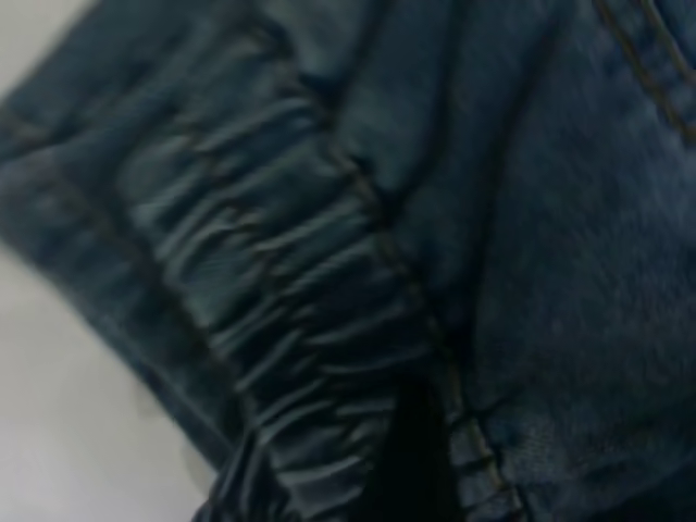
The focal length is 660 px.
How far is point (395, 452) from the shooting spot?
98mm

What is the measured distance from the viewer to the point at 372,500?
8.6 centimetres

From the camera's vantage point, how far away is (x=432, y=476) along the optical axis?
0.092 metres

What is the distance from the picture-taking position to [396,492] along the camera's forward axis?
88mm
